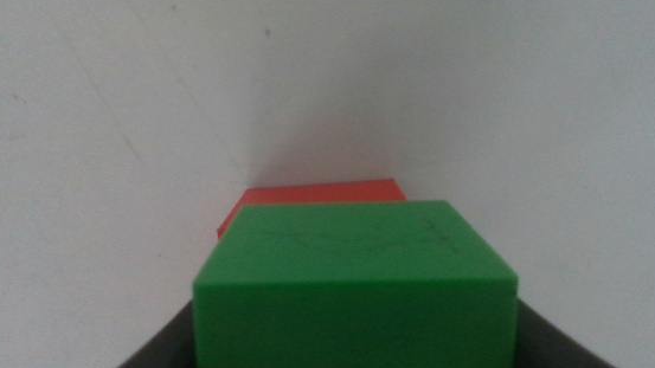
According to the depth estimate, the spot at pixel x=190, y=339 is 9.2 centimeters from the camera.
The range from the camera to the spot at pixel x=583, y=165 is 18.6 centimeters.
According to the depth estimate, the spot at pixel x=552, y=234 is 18.9 centimeters from the camera.
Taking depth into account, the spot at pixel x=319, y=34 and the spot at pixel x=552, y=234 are 10.7 centimeters apart.
